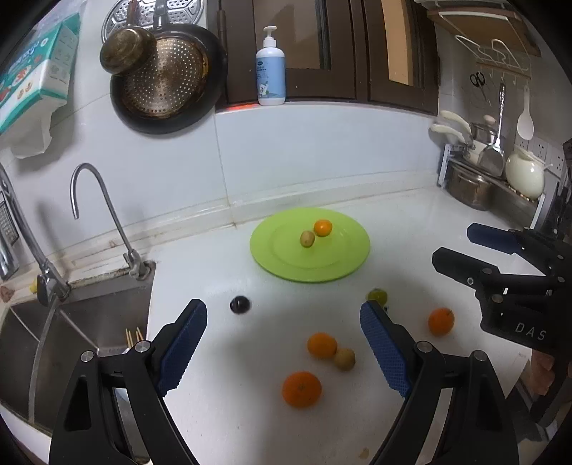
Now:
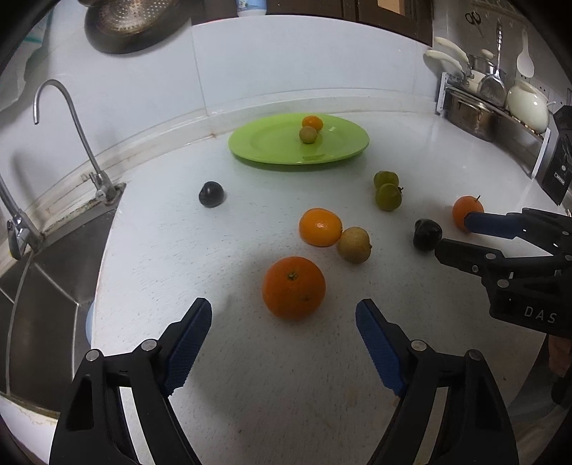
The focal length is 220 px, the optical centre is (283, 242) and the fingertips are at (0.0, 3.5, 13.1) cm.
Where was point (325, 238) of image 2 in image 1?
[323, 355]
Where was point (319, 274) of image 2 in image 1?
[318, 383]
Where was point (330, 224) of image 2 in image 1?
[328, 344]
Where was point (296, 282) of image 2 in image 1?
[304, 391]
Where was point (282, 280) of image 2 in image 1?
[295, 390]
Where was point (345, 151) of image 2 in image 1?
[348, 265]
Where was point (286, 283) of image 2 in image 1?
[297, 391]
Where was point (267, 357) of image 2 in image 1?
[282, 428]
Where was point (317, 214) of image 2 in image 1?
[319, 338]
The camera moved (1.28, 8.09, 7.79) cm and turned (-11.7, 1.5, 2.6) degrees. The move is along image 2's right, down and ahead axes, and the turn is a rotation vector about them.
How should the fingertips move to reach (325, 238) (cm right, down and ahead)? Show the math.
Match in image 1: (323, 355)
Lens distortion: too large to triangulate
Estimated depth ≈ 16.9 cm
Right of the camera = (x − centre x) × depth / focal length = (325 − 283) × 16.9 / 220 = 3.2 cm
Down from the camera = (y − centre y) × depth / focal length = (238 − 242) × 16.9 / 220 = -0.3 cm
Offset = (right, down, depth) − fingertips = (3.2, -0.3, 16.9) − (0.0, 3.5, 13.1) = (3.2, -3.8, 3.8) cm
If I closed now, would that point be between the fingertips? no
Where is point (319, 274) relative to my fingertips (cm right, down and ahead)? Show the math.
Match in image 1: (318, 383)
Lens distortion: too large to triangulate
Estimated depth ≈ 13.6 cm
Right of the camera = (x − centre x) × depth / focal length = (319 − 283) × 13.6 / 220 = 2.2 cm
Down from the camera = (y − centre y) × depth / focal length = (274 − 242) × 13.6 / 220 = 2.0 cm
Offset = (right, down, depth) − fingertips = (2.2, 2.0, 13.6) − (0.0, 3.5, 13.1) = (2.2, -1.5, 0.5) cm
If I closed now, would that point be between the fingertips? maybe
